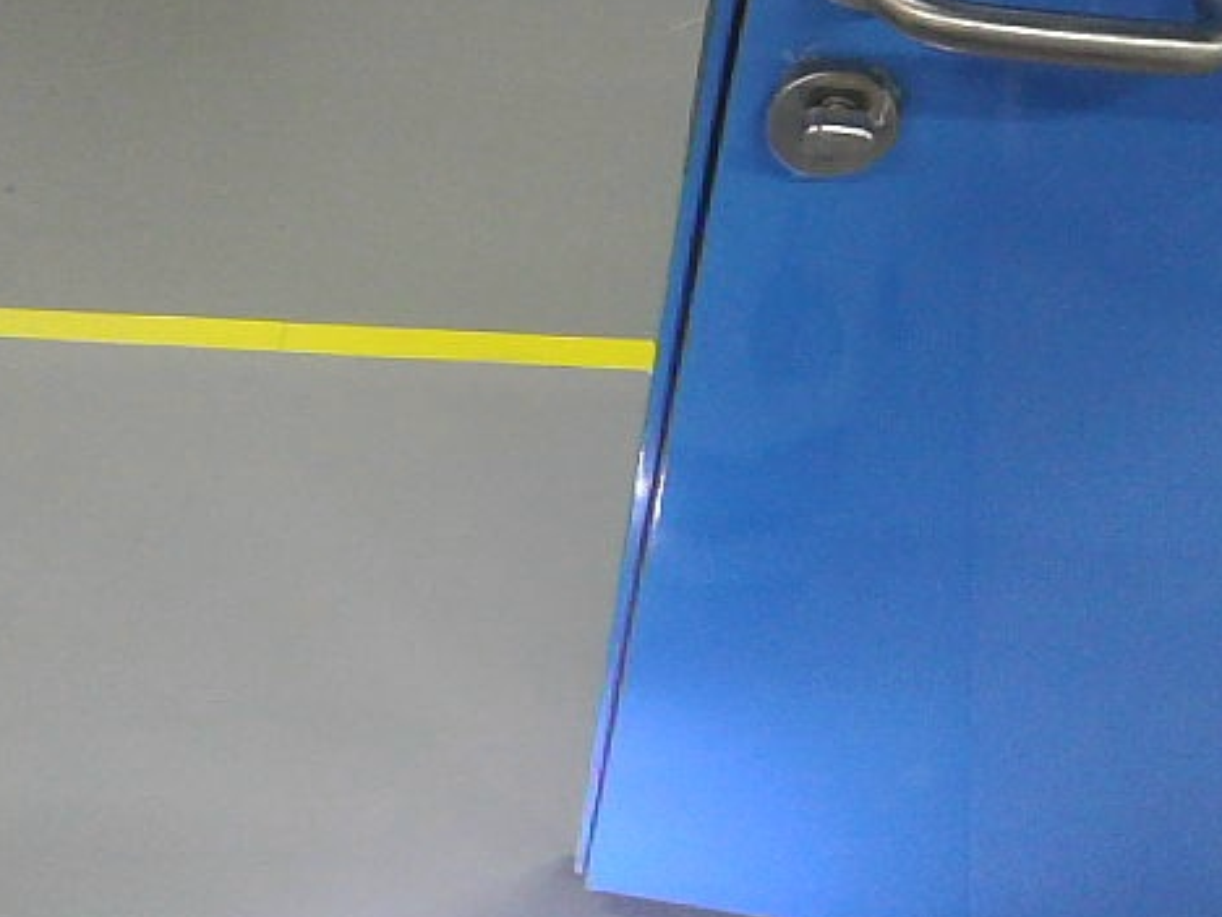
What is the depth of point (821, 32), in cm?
51.7
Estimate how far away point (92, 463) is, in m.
1.63
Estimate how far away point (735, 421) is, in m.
0.70
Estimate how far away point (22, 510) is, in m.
1.59
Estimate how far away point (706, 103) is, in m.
0.56
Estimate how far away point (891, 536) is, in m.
0.76
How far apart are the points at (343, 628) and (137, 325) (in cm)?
57.5
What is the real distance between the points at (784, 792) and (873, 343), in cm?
51.6
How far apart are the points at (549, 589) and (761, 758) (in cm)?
53.2
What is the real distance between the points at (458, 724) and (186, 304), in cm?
74.8
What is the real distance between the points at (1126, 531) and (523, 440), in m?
0.97
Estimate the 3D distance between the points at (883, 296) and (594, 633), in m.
0.89
